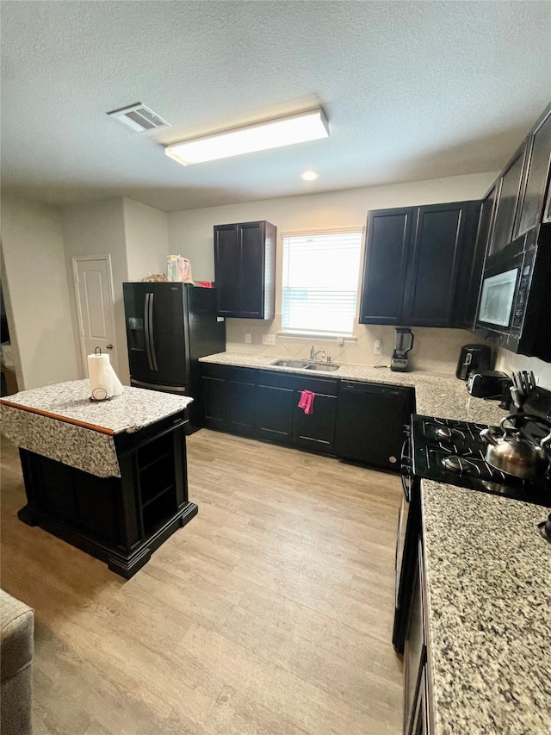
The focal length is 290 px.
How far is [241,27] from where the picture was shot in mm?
1320

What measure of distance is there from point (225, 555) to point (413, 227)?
3.02m

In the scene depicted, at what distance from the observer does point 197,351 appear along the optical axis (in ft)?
11.5

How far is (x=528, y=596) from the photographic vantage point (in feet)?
2.22

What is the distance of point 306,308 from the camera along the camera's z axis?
3.59 m

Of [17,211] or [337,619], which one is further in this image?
[17,211]

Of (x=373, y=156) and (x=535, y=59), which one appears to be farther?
(x=373, y=156)

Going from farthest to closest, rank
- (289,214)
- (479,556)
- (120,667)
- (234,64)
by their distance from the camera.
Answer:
(289,214), (234,64), (120,667), (479,556)

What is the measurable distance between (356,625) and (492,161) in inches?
136

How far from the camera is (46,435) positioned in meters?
1.70

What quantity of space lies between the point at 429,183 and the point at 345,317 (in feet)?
4.92

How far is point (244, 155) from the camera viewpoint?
8.05 ft

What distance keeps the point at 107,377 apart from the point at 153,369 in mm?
1598

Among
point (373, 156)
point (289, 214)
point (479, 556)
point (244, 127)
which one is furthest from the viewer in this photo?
point (289, 214)

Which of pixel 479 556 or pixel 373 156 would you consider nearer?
pixel 479 556

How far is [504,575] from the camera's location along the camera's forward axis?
2.41 feet

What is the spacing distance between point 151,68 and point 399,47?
1275 mm

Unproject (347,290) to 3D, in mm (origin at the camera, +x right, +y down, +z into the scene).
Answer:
(823, -878, 3357)

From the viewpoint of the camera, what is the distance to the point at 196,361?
3.51 meters

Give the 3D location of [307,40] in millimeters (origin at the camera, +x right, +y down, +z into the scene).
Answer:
(152, -1537, 1381)

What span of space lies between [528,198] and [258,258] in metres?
2.43

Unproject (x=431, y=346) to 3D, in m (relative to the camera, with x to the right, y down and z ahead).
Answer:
(1.63, -0.22, 3.05)

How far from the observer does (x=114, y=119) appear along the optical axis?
2.02 m
